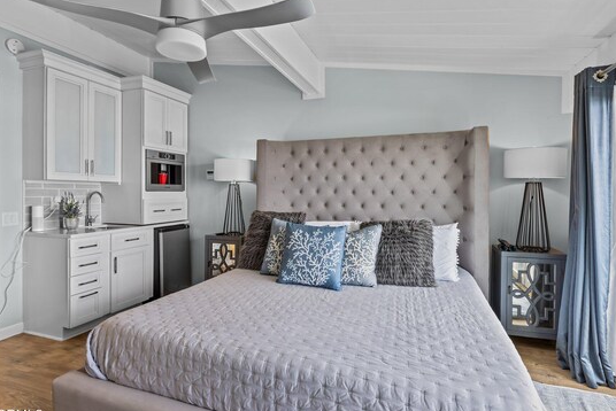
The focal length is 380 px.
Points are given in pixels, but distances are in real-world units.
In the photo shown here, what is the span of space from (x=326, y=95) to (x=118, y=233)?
2431 mm

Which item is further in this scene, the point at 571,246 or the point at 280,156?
the point at 280,156

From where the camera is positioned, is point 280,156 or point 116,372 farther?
point 280,156

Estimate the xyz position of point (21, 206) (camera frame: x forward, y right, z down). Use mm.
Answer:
(3333, -2510, 3)

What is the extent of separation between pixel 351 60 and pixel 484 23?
4.38 ft

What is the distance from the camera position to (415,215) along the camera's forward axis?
11.0 feet

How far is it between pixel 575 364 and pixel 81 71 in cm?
457

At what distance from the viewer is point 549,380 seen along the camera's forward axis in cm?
259

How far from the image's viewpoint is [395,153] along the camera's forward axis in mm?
3425

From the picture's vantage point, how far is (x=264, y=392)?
148cm

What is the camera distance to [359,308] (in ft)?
6.84

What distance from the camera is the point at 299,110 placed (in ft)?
13.0

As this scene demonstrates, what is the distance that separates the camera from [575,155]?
2647 millimetres

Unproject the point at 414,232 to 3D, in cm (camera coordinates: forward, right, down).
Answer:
(278, 77, 19)

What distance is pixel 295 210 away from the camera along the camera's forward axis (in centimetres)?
372

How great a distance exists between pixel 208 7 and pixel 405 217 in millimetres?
2250

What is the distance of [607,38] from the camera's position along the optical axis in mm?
2614

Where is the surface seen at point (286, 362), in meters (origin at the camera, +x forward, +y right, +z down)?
(1.48, -0.08, 0.60)

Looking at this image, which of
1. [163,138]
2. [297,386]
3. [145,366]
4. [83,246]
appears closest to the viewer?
[297,386]

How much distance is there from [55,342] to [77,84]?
2.25 metres

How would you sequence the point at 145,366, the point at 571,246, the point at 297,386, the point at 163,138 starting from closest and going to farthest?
the point at 297,386
the point at 145,366
the point at 571,246
the point at 163,138

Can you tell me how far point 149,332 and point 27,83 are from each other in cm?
277

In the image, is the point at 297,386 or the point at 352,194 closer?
the point at 297,386
